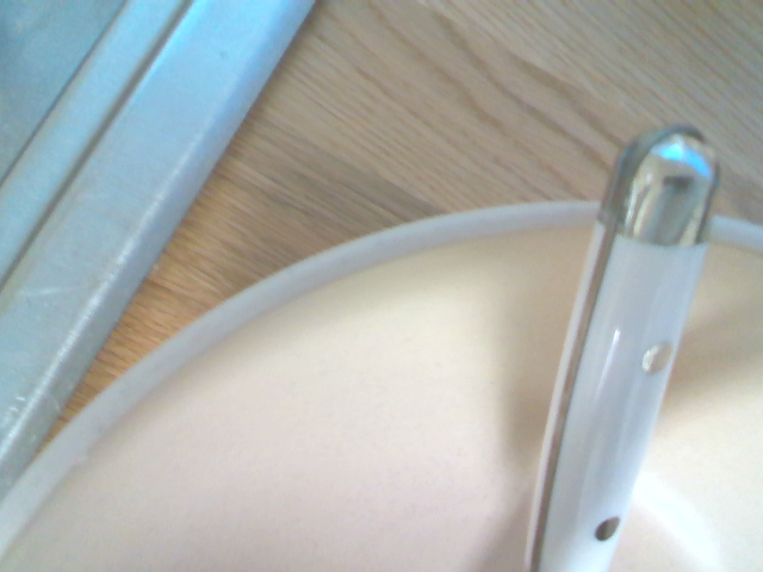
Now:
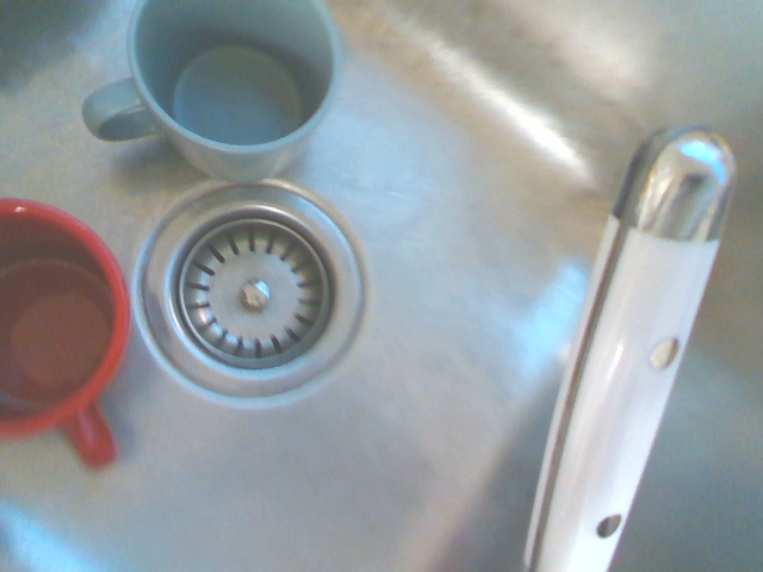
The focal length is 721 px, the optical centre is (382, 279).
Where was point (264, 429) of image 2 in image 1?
out of view
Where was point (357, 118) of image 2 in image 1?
out of view
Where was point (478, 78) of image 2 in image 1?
out of view
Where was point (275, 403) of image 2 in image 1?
out of view
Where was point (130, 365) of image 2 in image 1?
out of view
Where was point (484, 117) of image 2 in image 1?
out of view
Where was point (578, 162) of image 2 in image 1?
out of view
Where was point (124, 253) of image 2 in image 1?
out of view
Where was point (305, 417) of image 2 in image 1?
out of view
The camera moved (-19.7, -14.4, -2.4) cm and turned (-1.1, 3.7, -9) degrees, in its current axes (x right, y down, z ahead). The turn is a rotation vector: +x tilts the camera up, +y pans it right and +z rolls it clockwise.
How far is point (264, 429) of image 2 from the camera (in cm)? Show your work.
Same point in image 1: out of view, so can't triangulate
Estimated depth ~ 37.7 cm
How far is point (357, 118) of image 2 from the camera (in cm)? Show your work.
Same point in image 1: out of view, so can't triangulate
Estimated depth ~ 40.8 cm
